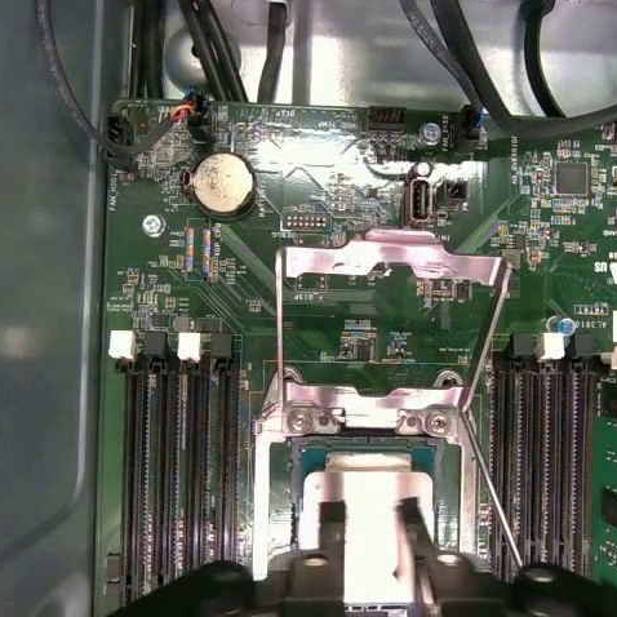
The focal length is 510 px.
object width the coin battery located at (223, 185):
2.3 cm
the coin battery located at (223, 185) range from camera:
17.0 cm
